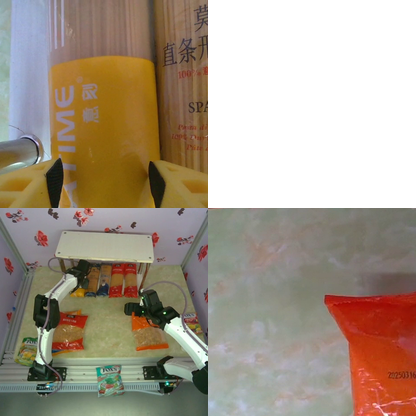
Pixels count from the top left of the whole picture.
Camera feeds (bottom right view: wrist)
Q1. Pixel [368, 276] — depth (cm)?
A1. Depth: 29.6 centimeters.

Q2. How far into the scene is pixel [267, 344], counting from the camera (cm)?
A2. I'd say 29.8 centimeters.

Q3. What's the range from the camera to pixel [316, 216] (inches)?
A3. About 12.6 inches from the camera.

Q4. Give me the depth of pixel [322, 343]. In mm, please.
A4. It's roughly 289 millimeters from the lens.

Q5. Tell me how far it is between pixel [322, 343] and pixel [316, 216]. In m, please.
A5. The distance is about 0.117 meters.

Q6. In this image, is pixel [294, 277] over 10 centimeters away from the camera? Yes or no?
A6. yes

